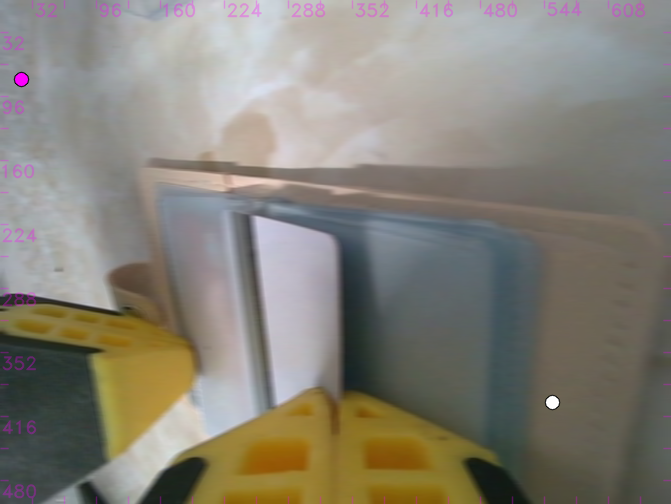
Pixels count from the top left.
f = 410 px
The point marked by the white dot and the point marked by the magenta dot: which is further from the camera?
The point marked by the magenta dot, by depth.
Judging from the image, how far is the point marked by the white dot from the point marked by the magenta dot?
Estimated: 0.318m.
